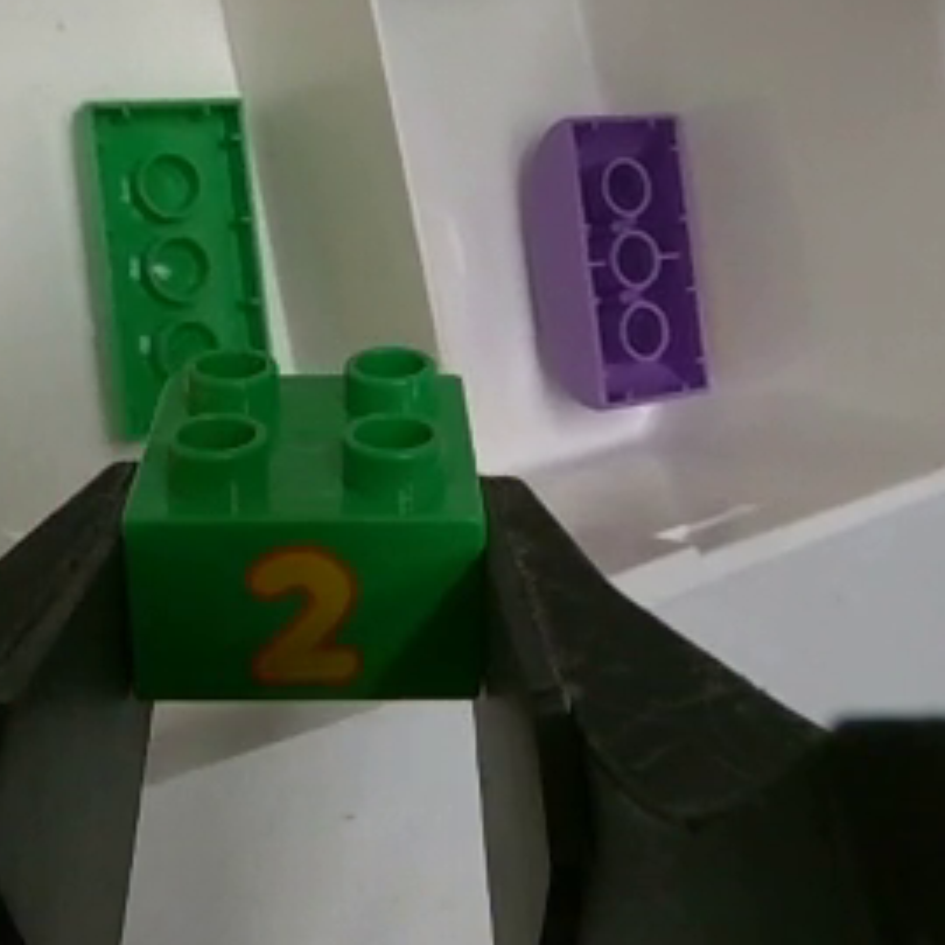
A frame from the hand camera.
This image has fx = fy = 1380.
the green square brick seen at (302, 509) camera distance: 11.9 centimetres
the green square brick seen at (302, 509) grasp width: 3.1 centimetres
